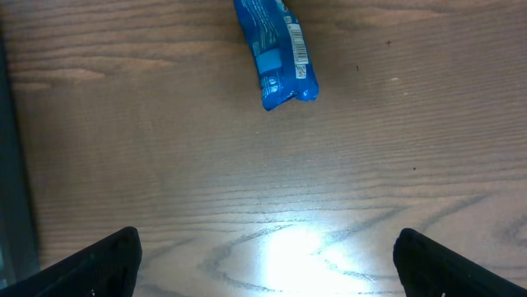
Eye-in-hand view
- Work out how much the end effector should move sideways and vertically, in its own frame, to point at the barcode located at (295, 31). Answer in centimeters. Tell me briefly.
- Move 2.6 cm to the right and 6.2 cm up.
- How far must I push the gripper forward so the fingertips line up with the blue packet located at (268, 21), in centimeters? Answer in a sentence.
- Along the gripper's pointing direction, the blue packet located at (268, 21) lies ahead of the fingertips by 18.7 cm.
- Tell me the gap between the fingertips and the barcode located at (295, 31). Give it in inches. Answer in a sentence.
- Right now, the barcode located at (295, 31) is 7.7 in from the gripper tips.
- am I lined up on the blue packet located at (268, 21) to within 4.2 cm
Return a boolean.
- False
